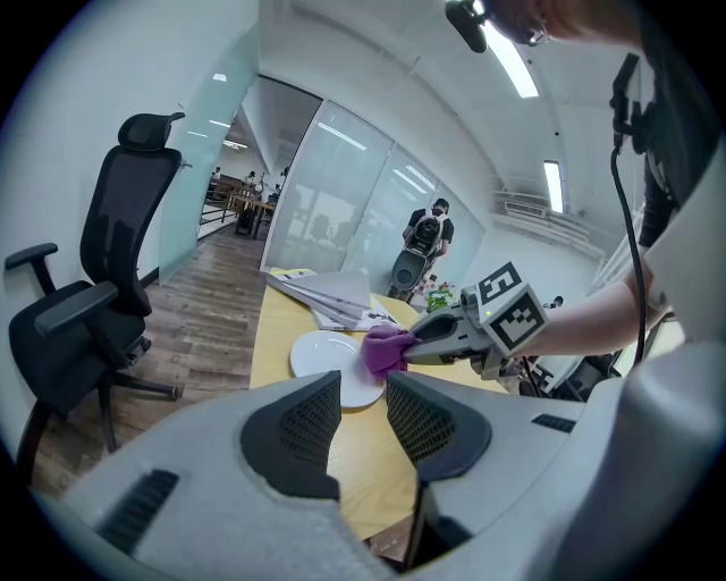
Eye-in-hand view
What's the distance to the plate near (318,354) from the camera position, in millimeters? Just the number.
261
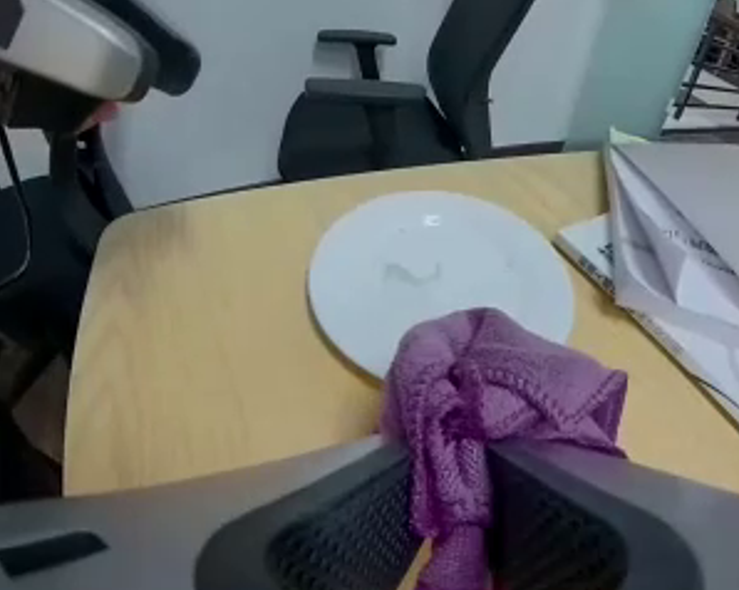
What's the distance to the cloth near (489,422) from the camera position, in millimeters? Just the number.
100
